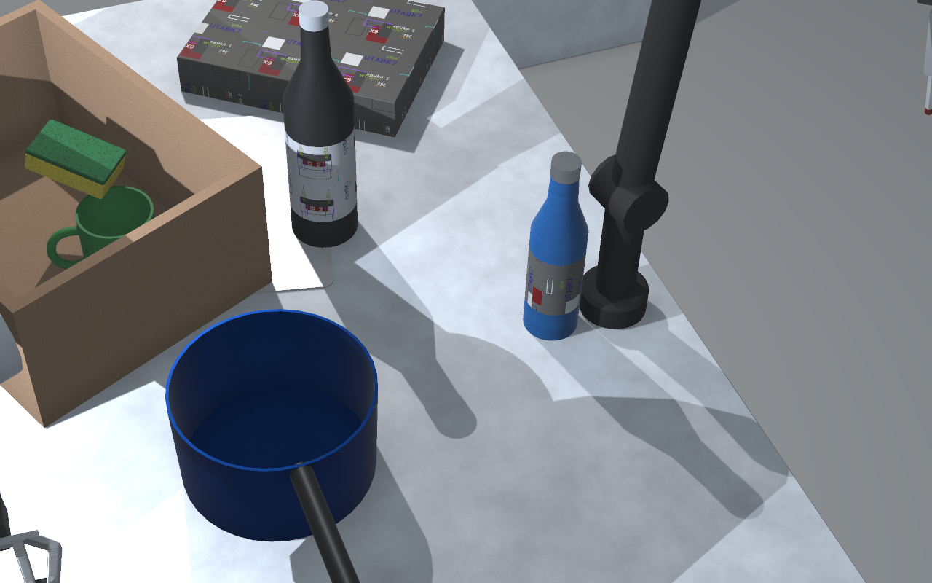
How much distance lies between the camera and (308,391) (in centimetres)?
156.4

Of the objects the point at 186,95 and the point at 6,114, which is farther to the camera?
the point at 186,95

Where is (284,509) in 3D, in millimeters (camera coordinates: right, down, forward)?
(-169, 203, 1401)

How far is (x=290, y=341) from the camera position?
59.84 inches

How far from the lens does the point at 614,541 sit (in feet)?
4.759

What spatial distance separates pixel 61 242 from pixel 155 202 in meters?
0.118

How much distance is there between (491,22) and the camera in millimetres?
3193

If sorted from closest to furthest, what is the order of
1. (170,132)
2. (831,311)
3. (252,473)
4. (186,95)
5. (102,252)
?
1. (252,473)
2. (102,252)
3. (170,132)
4. (186,95)
5. (831,311)

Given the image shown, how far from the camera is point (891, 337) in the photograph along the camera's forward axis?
2.795m

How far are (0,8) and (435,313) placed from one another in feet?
7.048

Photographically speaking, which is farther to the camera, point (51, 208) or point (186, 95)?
point (186, 95)

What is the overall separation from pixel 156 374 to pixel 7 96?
1.392 ft

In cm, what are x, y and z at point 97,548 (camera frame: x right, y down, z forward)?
(-34.9, 24.4, 142.8)

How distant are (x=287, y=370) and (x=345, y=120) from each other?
273 millimetres

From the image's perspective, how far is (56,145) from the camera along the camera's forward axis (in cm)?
162.4

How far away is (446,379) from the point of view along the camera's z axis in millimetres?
1587

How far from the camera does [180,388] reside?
1460mm
